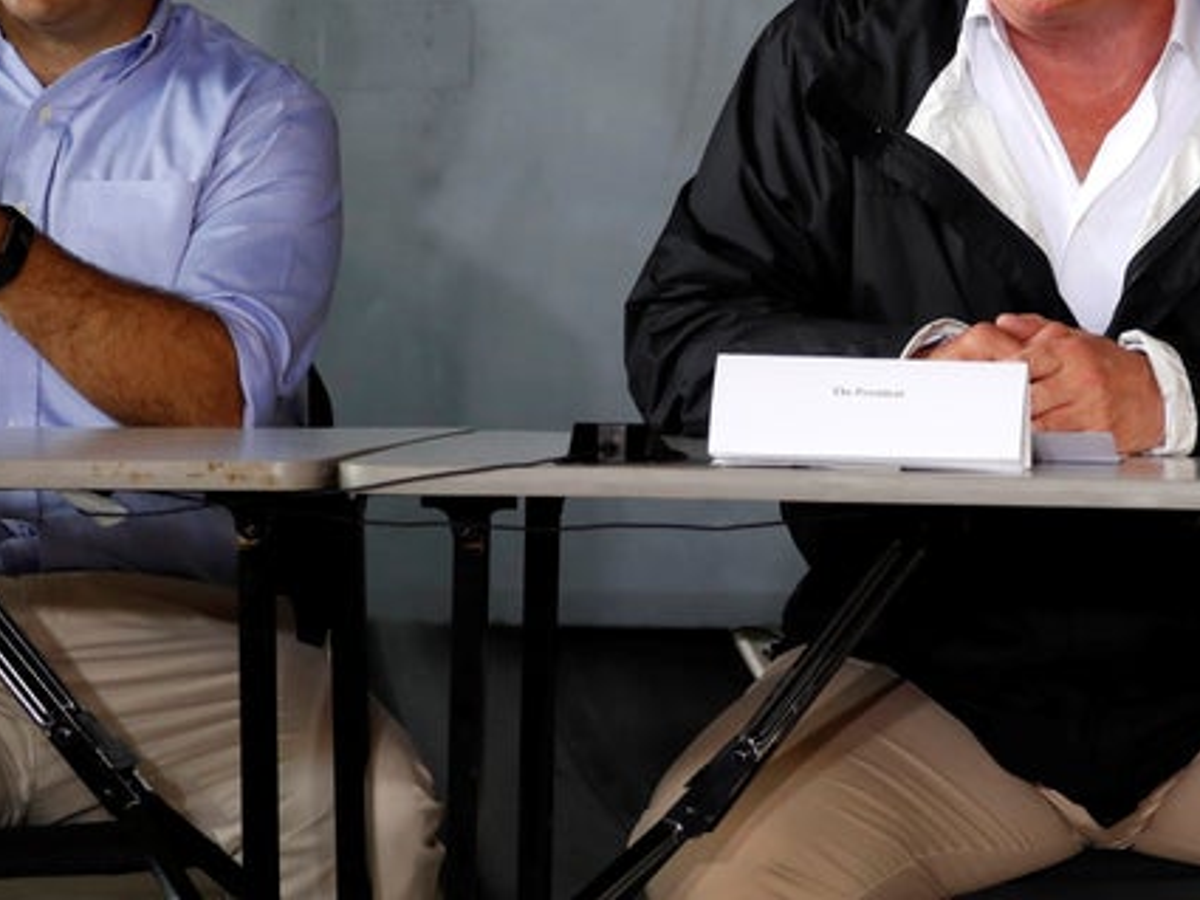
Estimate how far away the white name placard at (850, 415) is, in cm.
486.7
